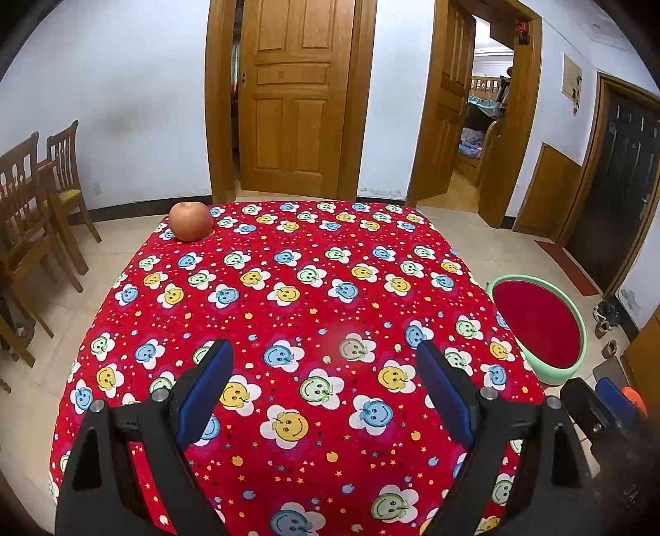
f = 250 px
**Question:** Less than 1 m from the camera: is that where the surface at column 238, row 178 is? Return a boolean.
**Answer:** False

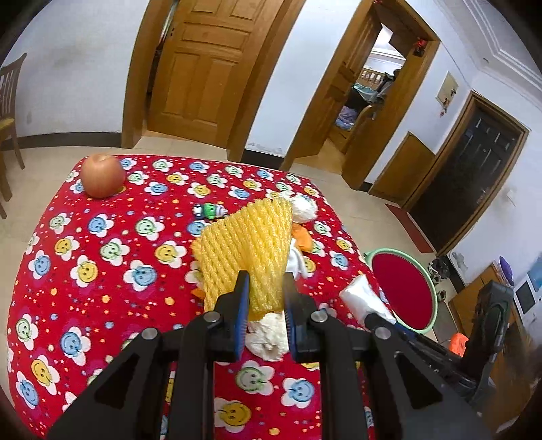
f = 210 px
**Question:** Less than 1.1 m from the camera: is that where the surface at column 170, row 151 is? Return a boolean.
**Answer:** False

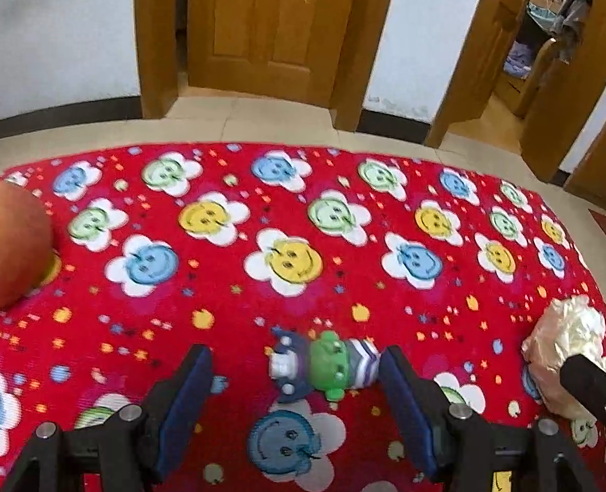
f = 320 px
**Question:** Less than 0.7 m from the camera: is that where the surface at column 299, row 88 is? Return a boolean.
**Answer:** False

